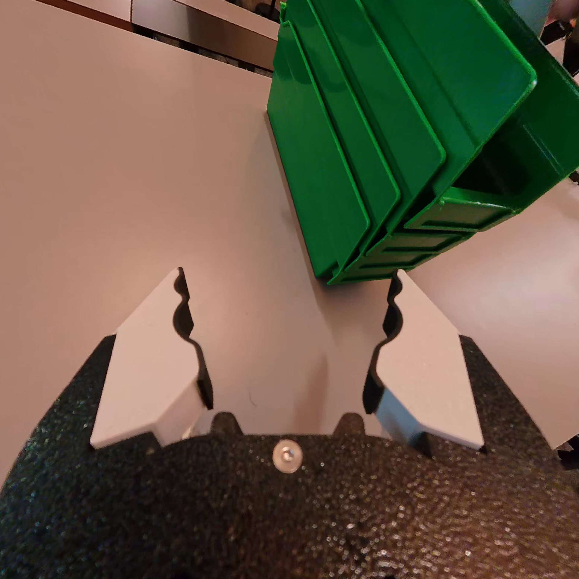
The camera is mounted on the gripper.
<question>How far would I have to move to get from the point at (457, 387) to the point at (413, 134) in a straight line in cm? No need to be exact. Number only.</question>
<answer>14</answer>
<question>How far off is the point at (371, 196) from the point at (411, 15) in cm? No need to be exact. Number only.</question>
<answer>9</answer>
<question>Is the distance from the camera to the point at (457, 387) smaller than the distance from the camera to the point at (411, 15)?</question>
<answer>Yes</answer>
<question>what's the gap in depth from the point at (519, 75) to the point at (542, 46)
Use cm. No need to be exact. Number only.</question>
<answer>6</answer>
<question>Please identify which of the point at (413, 134) and the point at (371, 196) is nearest the camera.</question>
<answer>point at (413, 134)</answer>
